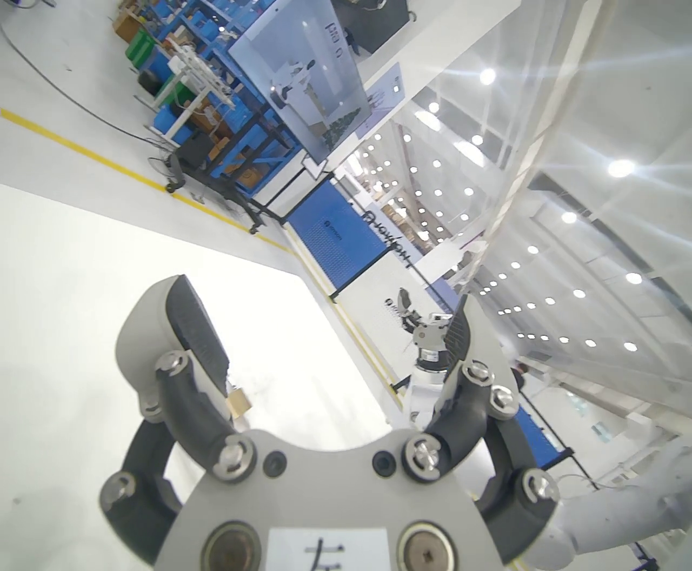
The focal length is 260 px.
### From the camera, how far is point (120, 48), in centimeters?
around 370.6 centimeters

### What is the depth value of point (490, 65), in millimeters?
around 3687 millimeters

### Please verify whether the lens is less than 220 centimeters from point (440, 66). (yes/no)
no

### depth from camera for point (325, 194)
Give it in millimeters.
around 4213 millimeters

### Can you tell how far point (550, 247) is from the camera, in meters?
around 4.735 meters

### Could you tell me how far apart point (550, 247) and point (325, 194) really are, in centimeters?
around 435.0 centimeters

